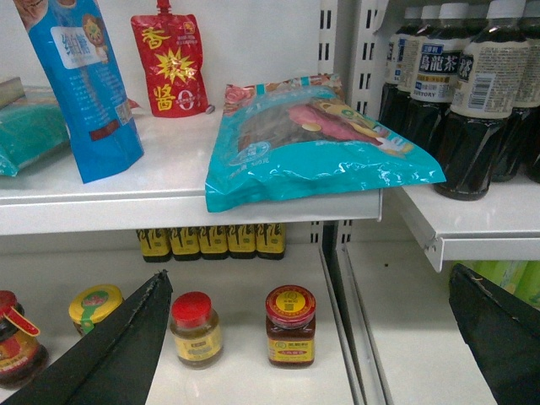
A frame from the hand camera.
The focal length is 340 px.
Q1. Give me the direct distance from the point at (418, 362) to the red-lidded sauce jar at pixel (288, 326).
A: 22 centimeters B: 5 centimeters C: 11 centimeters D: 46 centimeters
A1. A

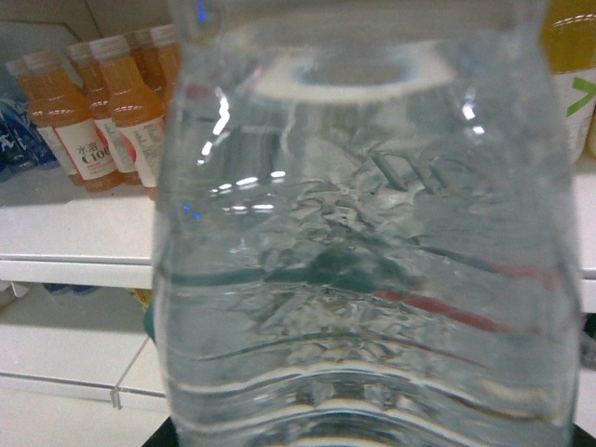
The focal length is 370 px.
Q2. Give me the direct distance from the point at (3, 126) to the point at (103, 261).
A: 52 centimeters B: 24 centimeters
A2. A

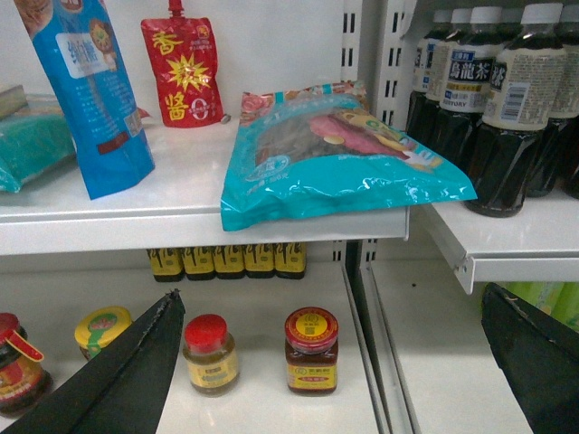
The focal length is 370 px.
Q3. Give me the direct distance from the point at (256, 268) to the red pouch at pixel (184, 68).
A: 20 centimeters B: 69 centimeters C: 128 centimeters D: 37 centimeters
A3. D

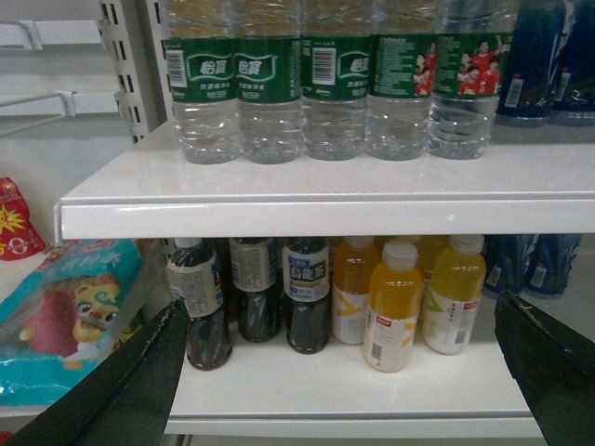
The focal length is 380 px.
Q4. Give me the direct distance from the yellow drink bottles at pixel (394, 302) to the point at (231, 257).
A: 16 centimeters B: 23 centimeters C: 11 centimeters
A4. B

